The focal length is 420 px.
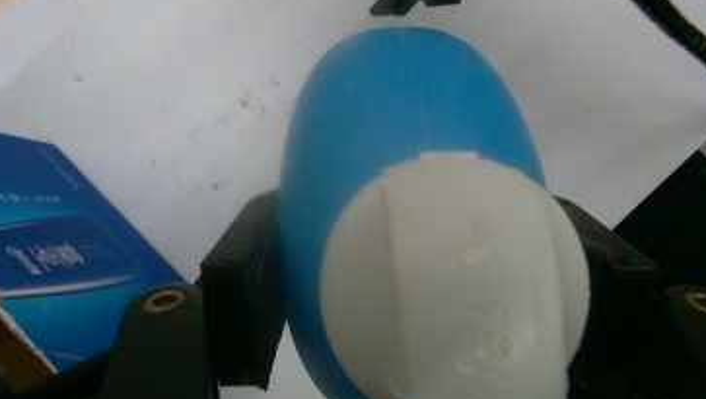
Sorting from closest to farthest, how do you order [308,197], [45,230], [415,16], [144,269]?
[308,197], [45,230], [144,269], [415,16]

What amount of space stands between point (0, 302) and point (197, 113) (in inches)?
8.07

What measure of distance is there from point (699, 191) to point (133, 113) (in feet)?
1.783

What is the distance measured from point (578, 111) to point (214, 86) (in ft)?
1.028

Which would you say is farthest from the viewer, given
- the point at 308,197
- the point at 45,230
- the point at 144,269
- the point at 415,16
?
the point at 415,16

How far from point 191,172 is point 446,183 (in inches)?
13.61

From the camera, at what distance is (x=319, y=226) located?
0.246ft

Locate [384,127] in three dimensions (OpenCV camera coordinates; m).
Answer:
(0.006, -0.013, 0.075)

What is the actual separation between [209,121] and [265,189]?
77mm

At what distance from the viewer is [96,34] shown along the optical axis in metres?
0.374

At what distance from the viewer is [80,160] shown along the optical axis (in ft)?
1.231

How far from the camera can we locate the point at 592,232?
83 mm

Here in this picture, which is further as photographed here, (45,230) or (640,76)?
(640,76)

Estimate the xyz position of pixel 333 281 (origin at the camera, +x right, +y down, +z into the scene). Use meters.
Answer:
(-0.003, 0.012, 0.063)

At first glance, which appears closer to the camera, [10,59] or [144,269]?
[144,269]

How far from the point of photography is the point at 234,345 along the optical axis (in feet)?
0.243

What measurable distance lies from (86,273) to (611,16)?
44.7cm

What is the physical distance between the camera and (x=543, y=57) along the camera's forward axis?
35.2 cm

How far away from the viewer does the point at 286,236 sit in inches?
3.26

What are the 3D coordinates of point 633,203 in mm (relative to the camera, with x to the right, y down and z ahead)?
(239, 3, 350)

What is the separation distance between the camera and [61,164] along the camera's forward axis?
0.357 m

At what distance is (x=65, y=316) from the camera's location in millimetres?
235

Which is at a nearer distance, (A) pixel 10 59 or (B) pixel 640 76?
(B) pixel 640 76
